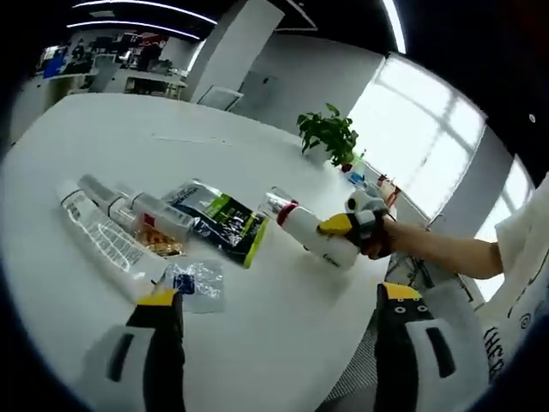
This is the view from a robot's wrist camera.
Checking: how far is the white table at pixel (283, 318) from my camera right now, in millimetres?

Roughly 185 millimetres from the viewpoint.

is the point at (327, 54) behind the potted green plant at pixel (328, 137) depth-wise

yes

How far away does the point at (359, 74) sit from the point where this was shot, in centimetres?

Close to 195.5 centimetres.

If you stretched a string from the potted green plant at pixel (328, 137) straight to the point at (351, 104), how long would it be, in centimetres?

About 181.1 centimetres.

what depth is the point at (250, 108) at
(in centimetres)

Roughly 310.7 centimetres from the viewpoint.

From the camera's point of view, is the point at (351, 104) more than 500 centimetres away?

no

